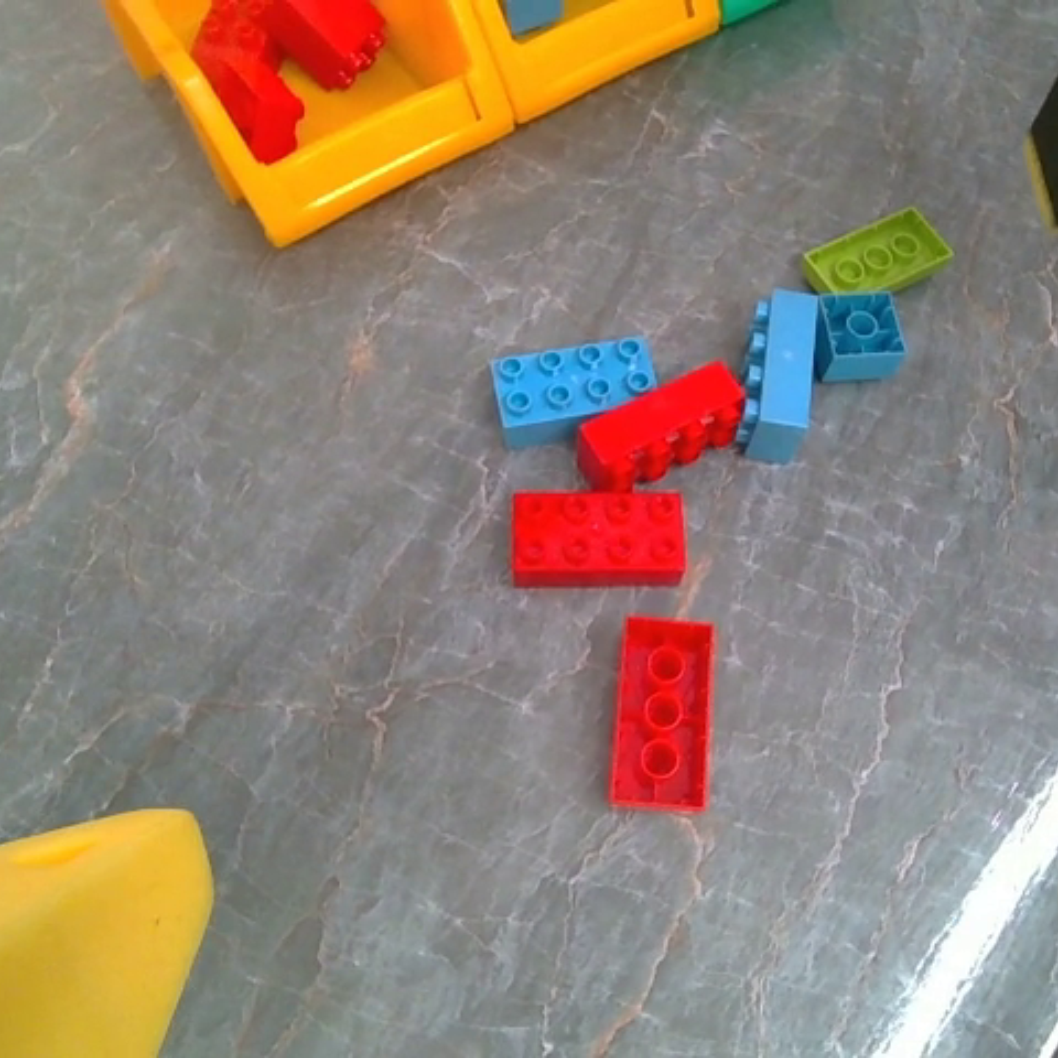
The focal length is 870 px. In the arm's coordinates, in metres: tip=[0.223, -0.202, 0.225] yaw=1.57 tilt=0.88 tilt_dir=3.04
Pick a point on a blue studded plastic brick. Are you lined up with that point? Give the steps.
Blue studded plastic brick: at (549, 391)
Where the gripper would land if lowered straight down: (573, 897)
Offset right in the image ~ -0.012 m
Offset up in the image ~ 0.182 m
Image right, in the arm's axes = (cos(yaw), sin(yaw)) = (cos(1.57), sin(1.57)) = (0.001, 1.000)
Image up, in the arm's axes = (-sin(yaw), cos(yaw)) = (-1.000, 0.001)
Move = offset right * image right + offset up * image up = -0.012 * (0.001, 1.000) + 0.182 * (-1.000, 0.001) = (-0.182, -0.012) m
Target = tip + move = (0.223, -0.202) + (-0.182, -0.012) = (0.041, -0.214) m
Distance to move = sqrt((-0.182)**2 + (-0.012)**2) = 0.182 m
Lined up (within 0.02 m)? 0.182 >= 0.02, so no
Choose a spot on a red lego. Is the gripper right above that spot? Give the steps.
Red lego: at (666, 655)
Where the gripper would land if lowered straight down: (573, 897)
Offset right in the image ~ 0.032 m
Offset up in the image ~ 0.079 m
Image right, in the arm's axes = (cos(yaw), sin(yaw)) = (cos(1.57), sin(1.57)) = (0.001, 1.000)
Image up, in the arm's axes = (-sin(yaw), cos(yaw)) = (-1.000, 0.001)
Move = offset right * image right + offset up * image up = 0.032 * (0.001, 1.000) + 0.079 * (-1.000, 0.001) = (-0.079, 0.032) m
Target = tip + move = (0.223, -0.202) + (-0.079, 0.032) = (0.144, -0.170) m
Distance to move = sqrt((-0.079)**2 + 0.032**2) = 0.085 m
Lined up (within 0.02 m)? 0.085 >= 0.02, so no
